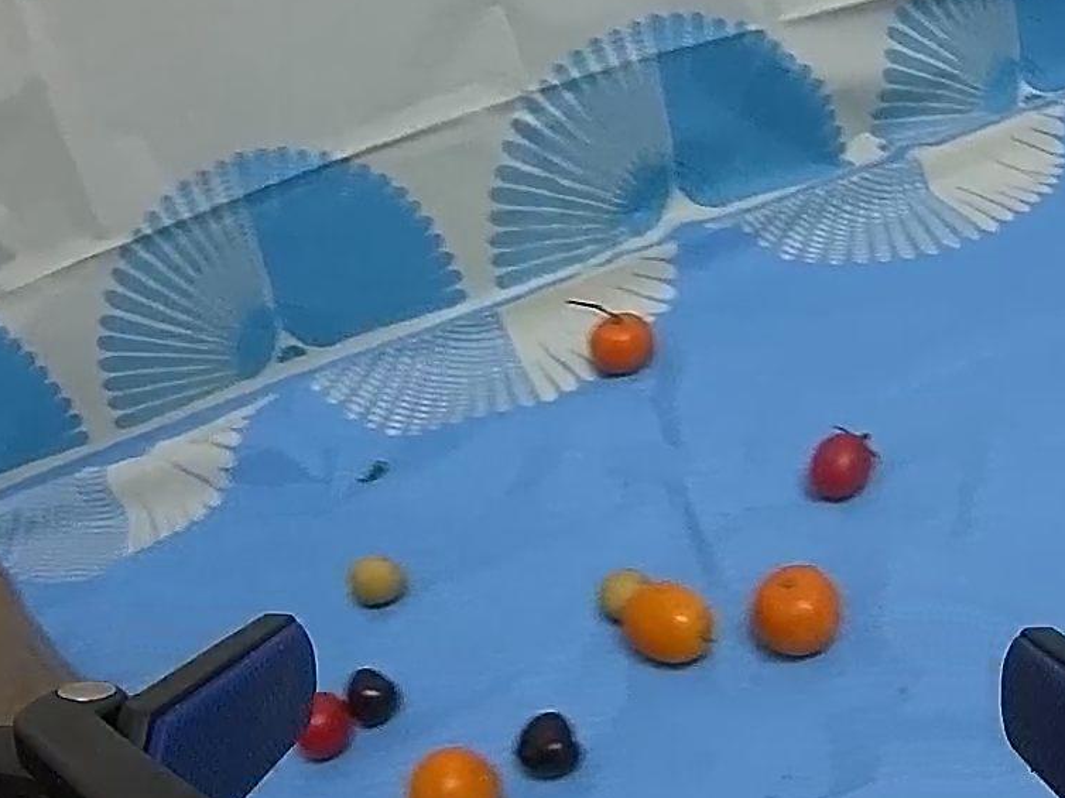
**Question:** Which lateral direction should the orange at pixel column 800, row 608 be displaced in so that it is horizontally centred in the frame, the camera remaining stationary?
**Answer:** Left

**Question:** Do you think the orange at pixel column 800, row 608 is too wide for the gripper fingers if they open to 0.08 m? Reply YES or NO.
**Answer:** NO

